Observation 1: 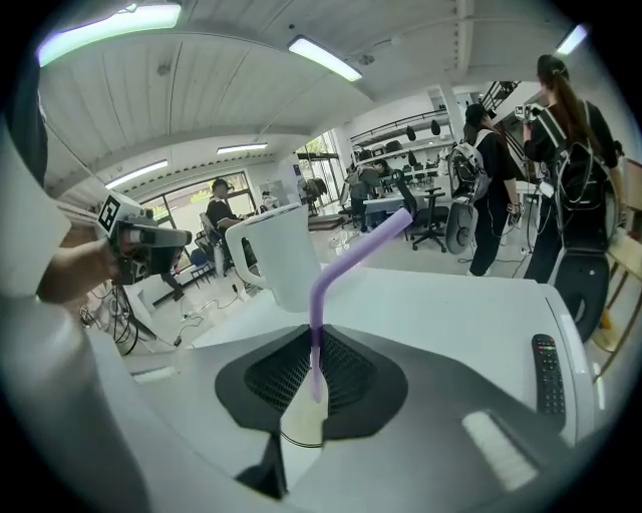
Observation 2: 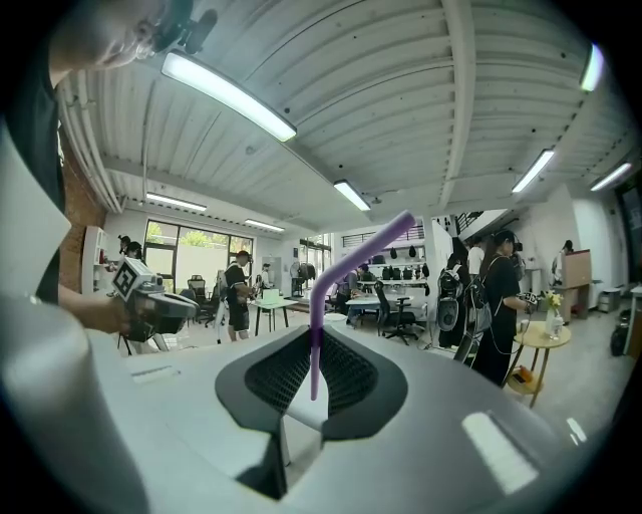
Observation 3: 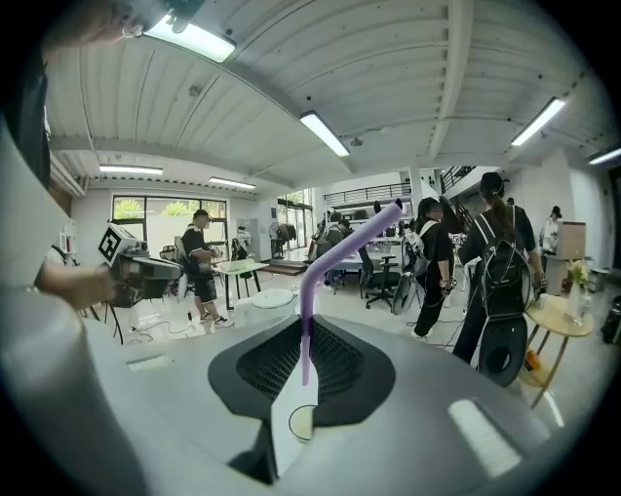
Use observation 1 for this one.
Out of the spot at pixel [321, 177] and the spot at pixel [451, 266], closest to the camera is the spot at pixel [451, 266].
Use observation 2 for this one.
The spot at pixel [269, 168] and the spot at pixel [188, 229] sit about 147 inches from each other.
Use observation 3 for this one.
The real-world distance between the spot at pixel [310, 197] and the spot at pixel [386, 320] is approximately 197 inches.
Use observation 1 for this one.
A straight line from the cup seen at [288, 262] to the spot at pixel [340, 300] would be 6 inches long.
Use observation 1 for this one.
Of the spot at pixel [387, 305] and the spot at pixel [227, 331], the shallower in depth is the spot at pixel [387, 305].
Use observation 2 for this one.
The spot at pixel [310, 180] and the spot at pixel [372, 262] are 96 inches apart.
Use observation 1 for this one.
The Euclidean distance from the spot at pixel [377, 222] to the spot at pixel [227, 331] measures 105 inches.
